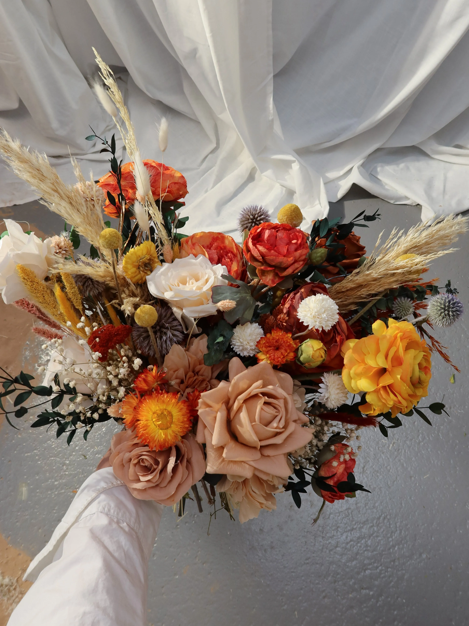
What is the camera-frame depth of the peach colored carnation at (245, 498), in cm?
62.3
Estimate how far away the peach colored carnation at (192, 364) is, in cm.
61.7
